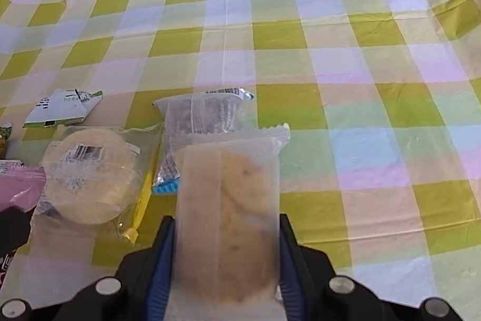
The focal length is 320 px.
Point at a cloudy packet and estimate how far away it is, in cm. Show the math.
Pixel: (227, 214)
Edge pixels: (176, 224), (278, 226)
Span in the image = √((278 − 176)² + (226 − 224)²) = 102 px
True span ≈ 3.6 cm
Distance from the camera = focal length × true span / span in the image = 320 × 3.6 / 102 = 11.3 cm
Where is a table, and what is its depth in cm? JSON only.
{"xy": [385, 61], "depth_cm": 29.1}
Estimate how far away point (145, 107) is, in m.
0.282
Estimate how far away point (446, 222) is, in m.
0.186
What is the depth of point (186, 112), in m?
0.213
